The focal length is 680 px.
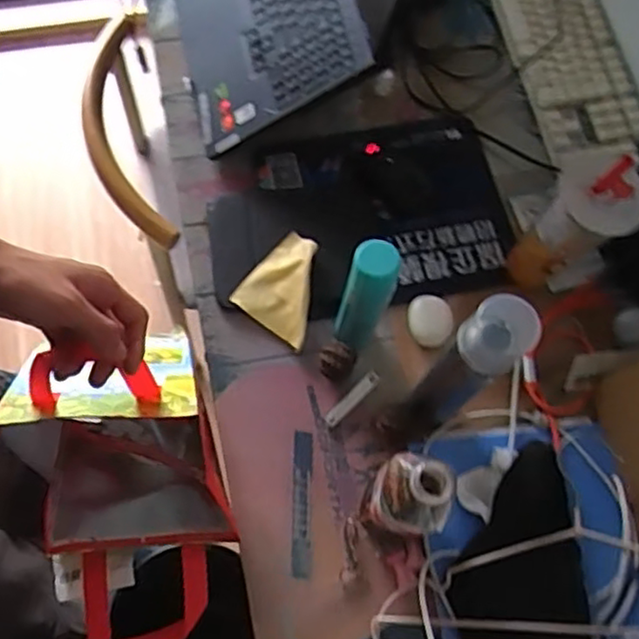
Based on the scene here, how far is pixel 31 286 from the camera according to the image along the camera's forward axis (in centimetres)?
45.9

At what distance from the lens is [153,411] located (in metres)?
0.626

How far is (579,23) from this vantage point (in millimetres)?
924

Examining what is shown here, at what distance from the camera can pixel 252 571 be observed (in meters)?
0.706

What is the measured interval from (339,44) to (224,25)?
0.198 metres

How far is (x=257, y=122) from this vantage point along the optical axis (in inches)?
32.47

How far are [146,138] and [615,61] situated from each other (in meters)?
0.771

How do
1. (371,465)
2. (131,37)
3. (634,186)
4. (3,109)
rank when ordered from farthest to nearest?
1. (3,109)
2. (131,37)
3. (371,465)
4. (634,186)

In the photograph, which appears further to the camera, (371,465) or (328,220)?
(328,220)

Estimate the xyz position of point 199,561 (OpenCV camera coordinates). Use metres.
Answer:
(-0.119, 0.240, 0.664)

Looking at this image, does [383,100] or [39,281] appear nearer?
[39,281]

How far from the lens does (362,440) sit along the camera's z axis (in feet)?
2.458

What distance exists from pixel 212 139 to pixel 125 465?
0.428 meters

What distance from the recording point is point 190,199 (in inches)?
33.40

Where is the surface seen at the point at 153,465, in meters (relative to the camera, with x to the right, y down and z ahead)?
(-0.213, 0.187, 0.862)

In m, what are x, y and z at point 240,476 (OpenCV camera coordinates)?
(-0.087, 0.171, 0.735)

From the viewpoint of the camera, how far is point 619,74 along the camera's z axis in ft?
2.974

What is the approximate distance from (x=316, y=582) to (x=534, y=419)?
0.299m

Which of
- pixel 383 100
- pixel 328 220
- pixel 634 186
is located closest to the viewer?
pixel 634 186

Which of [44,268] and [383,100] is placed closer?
[44,268]

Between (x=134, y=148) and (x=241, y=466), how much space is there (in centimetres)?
71.8

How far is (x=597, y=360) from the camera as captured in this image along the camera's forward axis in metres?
0.765

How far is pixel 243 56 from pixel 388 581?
0.645m
